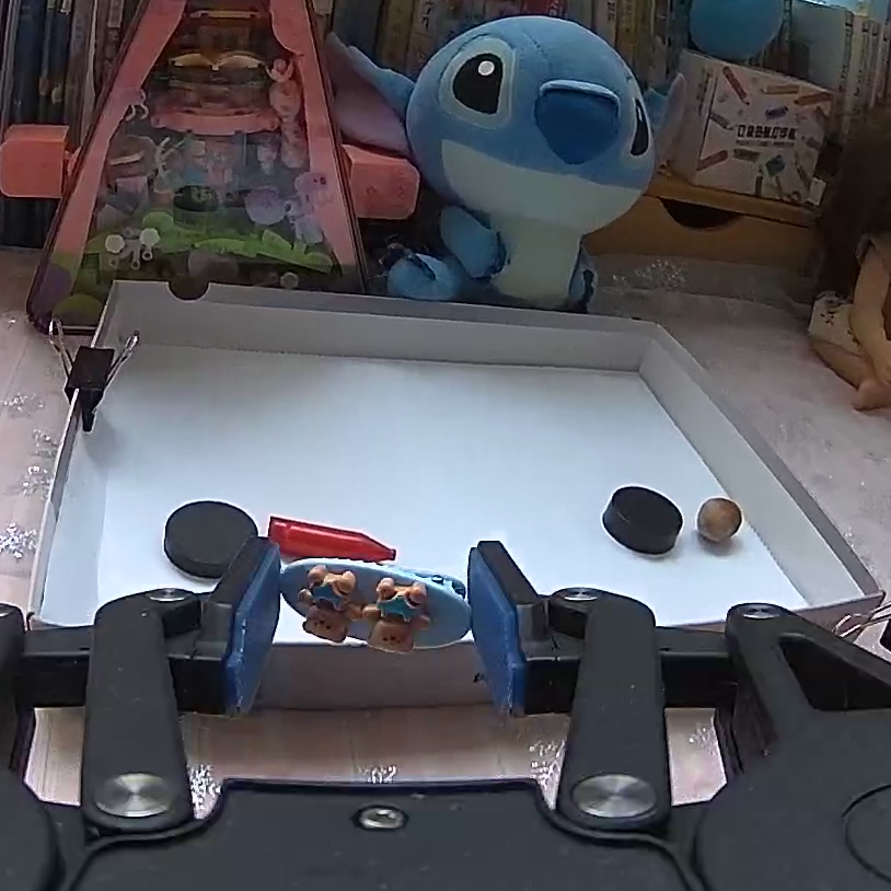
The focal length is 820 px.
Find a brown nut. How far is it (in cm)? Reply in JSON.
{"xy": [717, 521], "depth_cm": 32.9}
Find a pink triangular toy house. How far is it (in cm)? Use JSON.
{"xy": [211, 111], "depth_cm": 38.7}
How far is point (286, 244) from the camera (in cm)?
42.1
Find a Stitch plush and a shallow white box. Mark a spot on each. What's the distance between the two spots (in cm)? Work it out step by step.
Stitch plush: pixel (529, 143), depth ~ 40.9 cm
Shallow white box: pixel (748, 428), depth ~ 37.3 cm
Difference across the image ~ 17.9 cm
Depth difference = 40.9 - 37.3 = 3.6 cm
Straight-line distance = sqrt(difference across the image**2 + depth difference**2) = sqrt(17.9**2 + 3.6**2) = 18.3 cm
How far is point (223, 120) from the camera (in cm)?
39.0
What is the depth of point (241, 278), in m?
0.423
